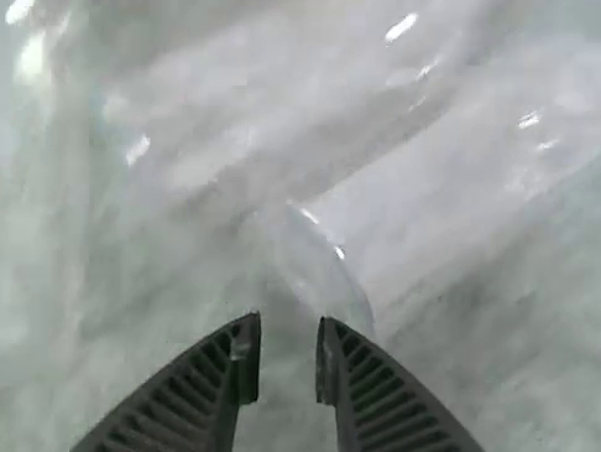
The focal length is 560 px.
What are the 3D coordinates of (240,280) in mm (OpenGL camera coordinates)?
(-16, -14, -146)

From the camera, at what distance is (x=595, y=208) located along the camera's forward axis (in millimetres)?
165

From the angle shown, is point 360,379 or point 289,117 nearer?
point 360,379

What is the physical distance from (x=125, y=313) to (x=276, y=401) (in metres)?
0.044

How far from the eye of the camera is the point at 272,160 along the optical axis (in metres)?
0.154

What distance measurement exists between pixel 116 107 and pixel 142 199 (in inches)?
1.01

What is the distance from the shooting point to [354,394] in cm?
10.6

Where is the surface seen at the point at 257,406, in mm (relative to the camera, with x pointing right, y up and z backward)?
(-11, -46, -140)

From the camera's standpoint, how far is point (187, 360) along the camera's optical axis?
0.365 ft

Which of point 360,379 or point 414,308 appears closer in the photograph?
point 360,379

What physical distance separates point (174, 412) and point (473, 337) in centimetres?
8.8

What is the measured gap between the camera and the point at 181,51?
0.155 metres

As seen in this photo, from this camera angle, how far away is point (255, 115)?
15.4cm

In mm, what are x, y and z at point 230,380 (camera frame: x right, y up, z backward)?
(-14, -31, -110)

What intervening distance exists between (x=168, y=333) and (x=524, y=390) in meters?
0.098

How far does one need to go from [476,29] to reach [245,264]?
0.323ft

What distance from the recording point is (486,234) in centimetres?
15.8

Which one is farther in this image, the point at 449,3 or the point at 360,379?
the point at 449,3

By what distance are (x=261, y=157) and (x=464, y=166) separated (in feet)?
0.192

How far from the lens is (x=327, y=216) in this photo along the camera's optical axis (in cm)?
15.3

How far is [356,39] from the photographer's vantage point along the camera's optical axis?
16.2 cm
